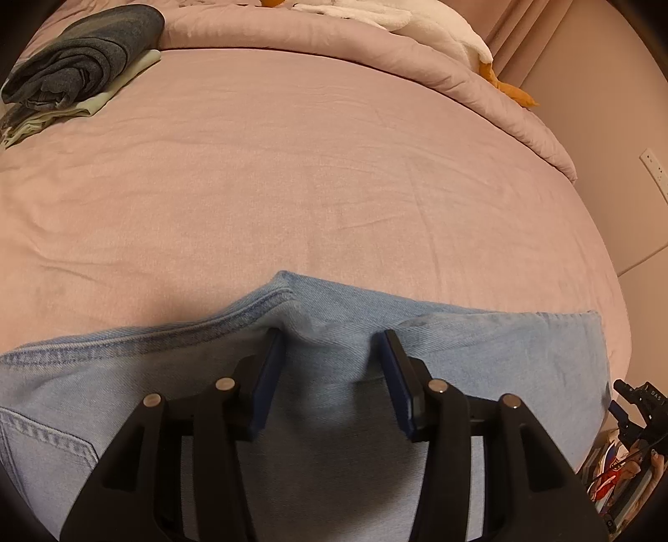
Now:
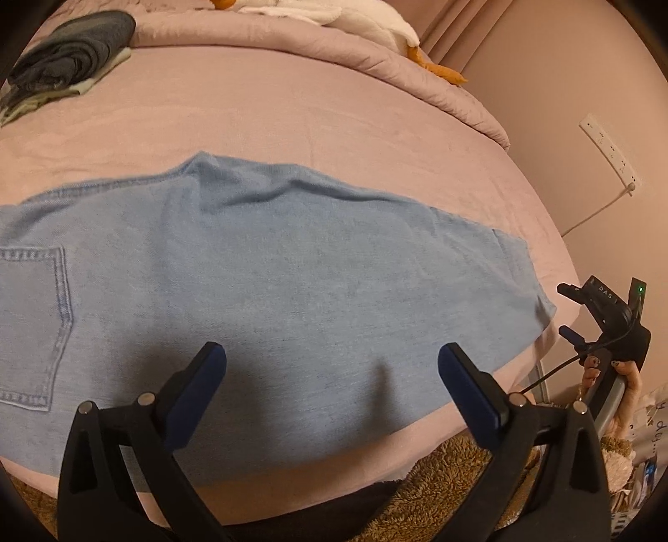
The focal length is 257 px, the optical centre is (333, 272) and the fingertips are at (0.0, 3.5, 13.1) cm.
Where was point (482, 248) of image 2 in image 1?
[574, 350]
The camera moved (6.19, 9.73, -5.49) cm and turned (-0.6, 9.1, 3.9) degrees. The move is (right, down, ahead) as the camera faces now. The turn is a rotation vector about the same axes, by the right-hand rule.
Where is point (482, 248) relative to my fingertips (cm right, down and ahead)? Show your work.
Same point in image 1: (574, 350)
Lens distortion: too large to triangulate
Depth ≈ 27.5 cm
Right of the camera ≈ 18.1 cm
Down from the camera ≈ -3.0 cm
Offset = (right, down, depth) - fingertips = (18.1, -3.0, 27.5) - (0.0, 3.5, 13.1) = (18.1, -6.5, 14.4) cm
Would the fingertips close on that exact spot? no
